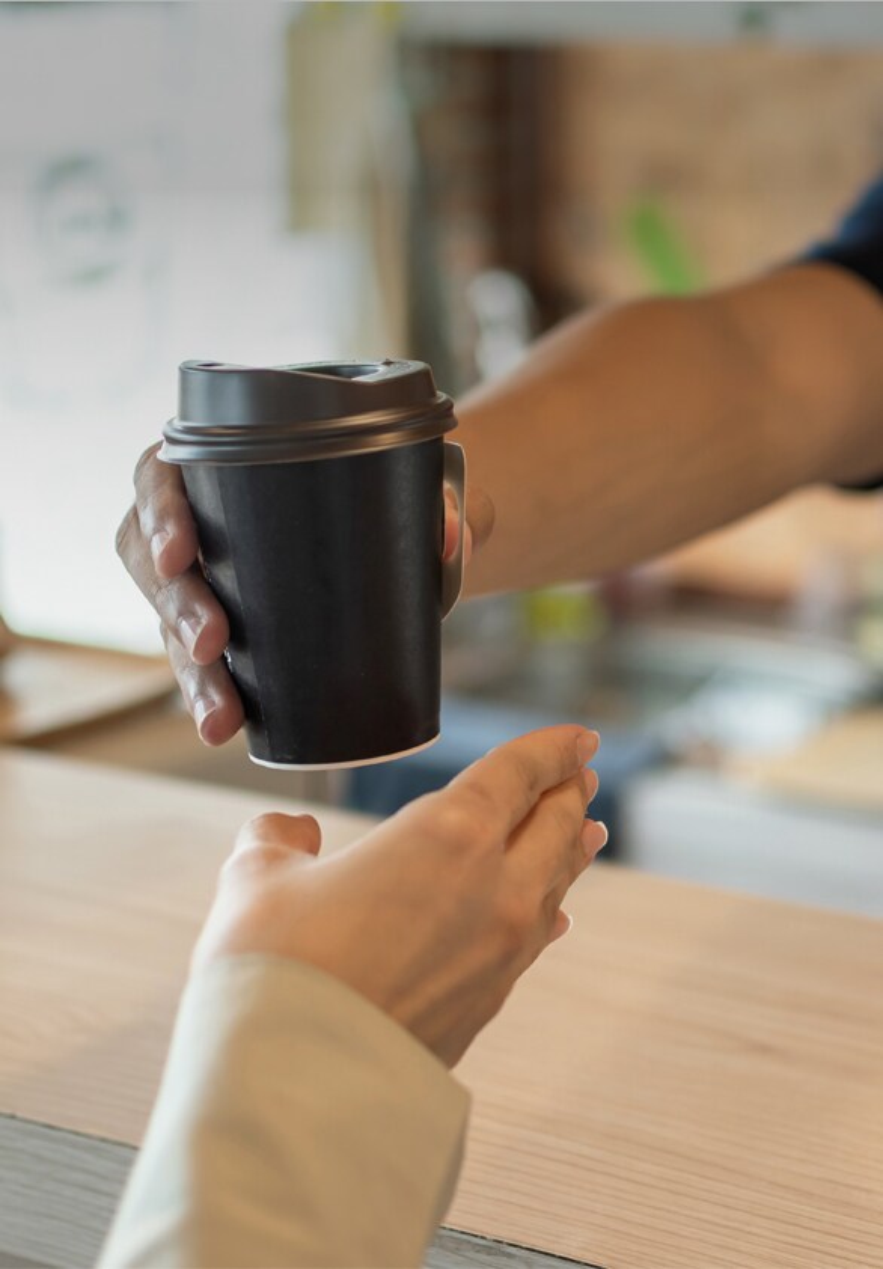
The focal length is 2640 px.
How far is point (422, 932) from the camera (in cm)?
70.4
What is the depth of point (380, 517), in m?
0.771
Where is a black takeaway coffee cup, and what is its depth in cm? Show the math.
Location: (326, 547)
Edge pixels: (299, 366), (359, 764)
Apparent size = √((359 − 299)² + (764 − 366)²) = 402 px
Actual size ≈ 11.8 cm
Distance = focal length × actual size / apparent size = 2640 × 11.8 / 402 = 77.5 cm
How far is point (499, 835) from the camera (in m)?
0.730
